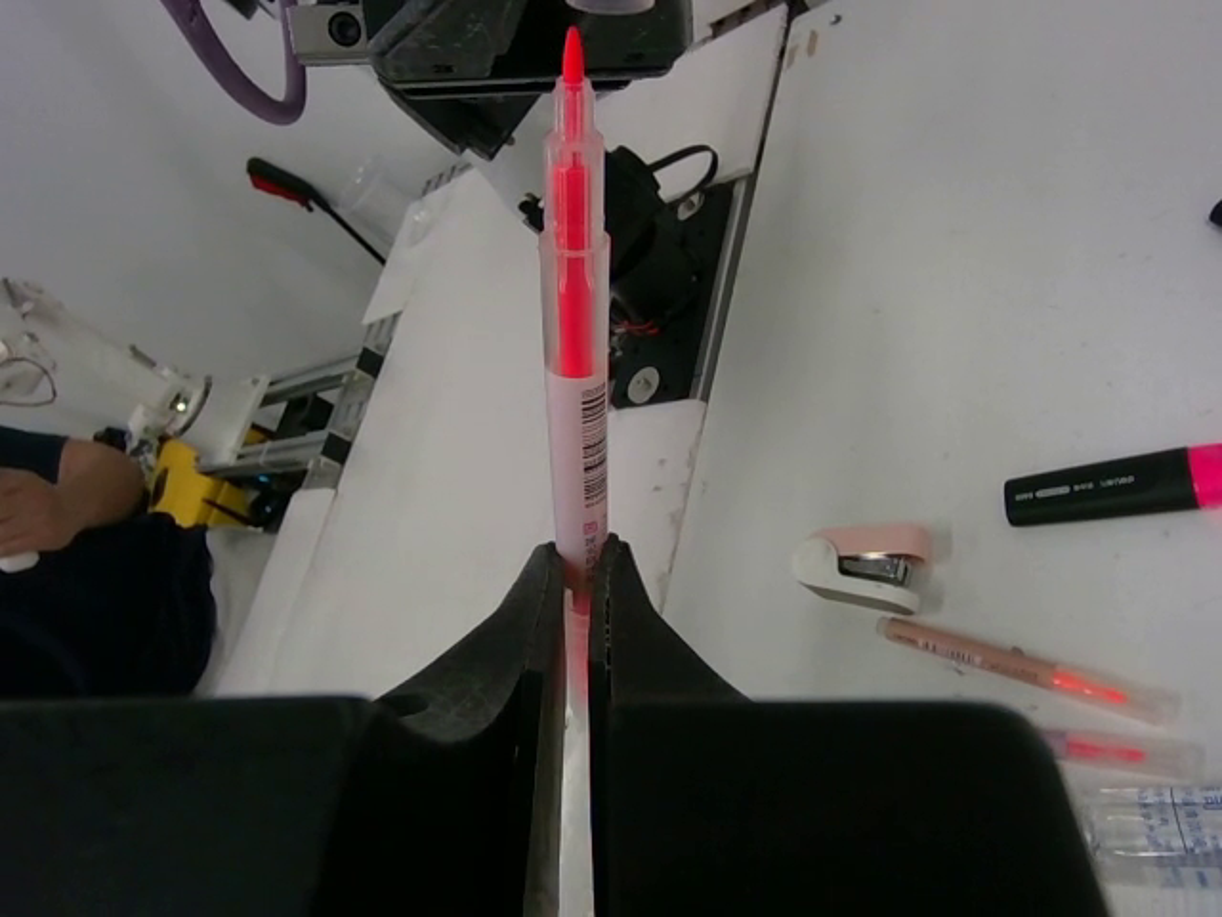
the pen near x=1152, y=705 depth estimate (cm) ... 29.6
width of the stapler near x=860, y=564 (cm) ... 4.0
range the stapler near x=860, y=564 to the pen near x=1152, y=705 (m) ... 0.131
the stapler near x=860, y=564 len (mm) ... 58
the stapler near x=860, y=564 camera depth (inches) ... 15.0
